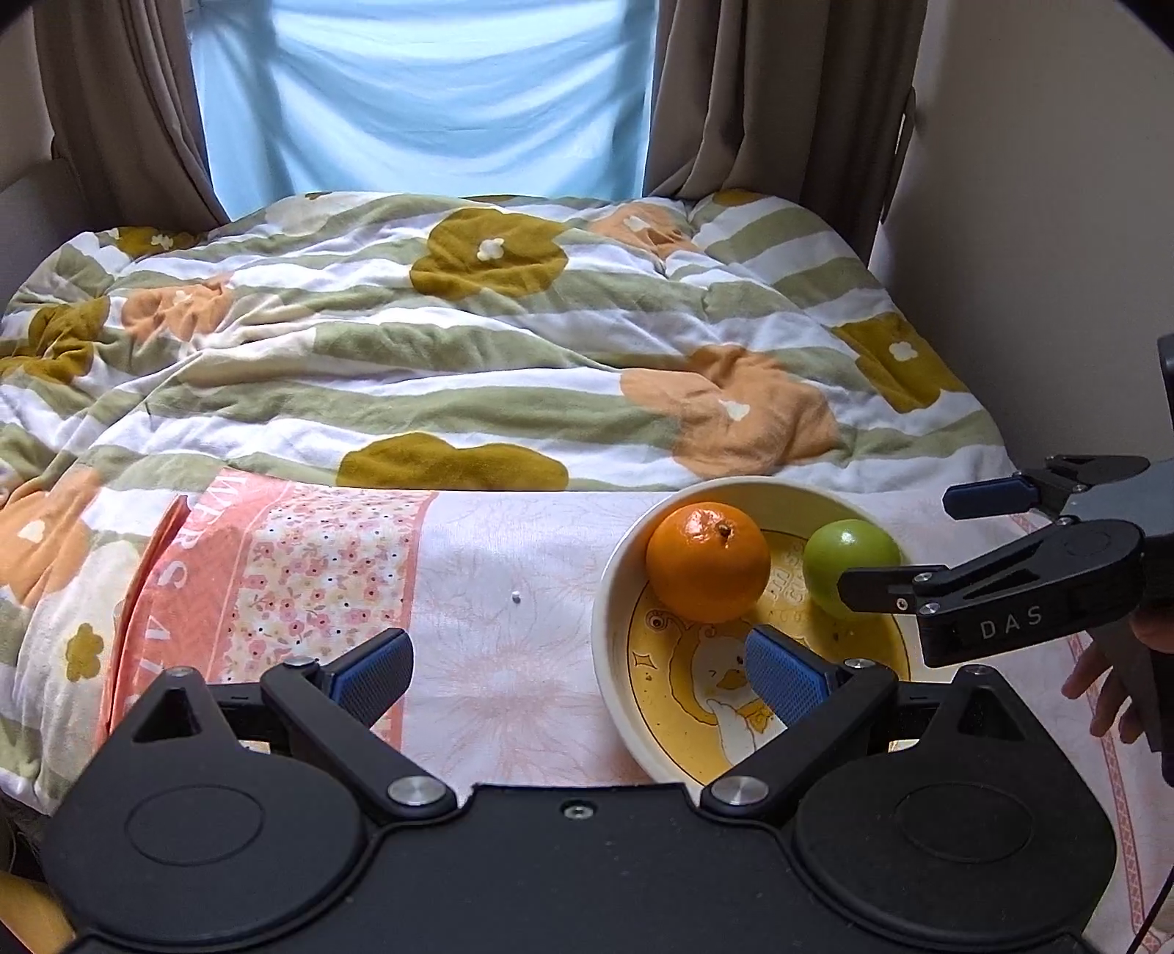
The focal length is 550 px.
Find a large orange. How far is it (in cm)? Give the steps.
Pixel: (706, 558)
Edges: (647, 572), (769, 552)
Size in the image = √((769 − 647)² + (572 − 552)²) = 124 px
Real size ≈ 6.0 cm
Depth = focal length × real size / size in the image = 550 × 6.0 / 124 = 26.6 cm
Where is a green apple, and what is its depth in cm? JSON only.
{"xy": [845, 544], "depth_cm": 25.5}
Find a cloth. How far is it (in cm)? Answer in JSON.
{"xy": [772, 97], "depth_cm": 82.8}
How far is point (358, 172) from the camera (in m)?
1.134
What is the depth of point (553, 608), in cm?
28.4
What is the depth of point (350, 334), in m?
0.686
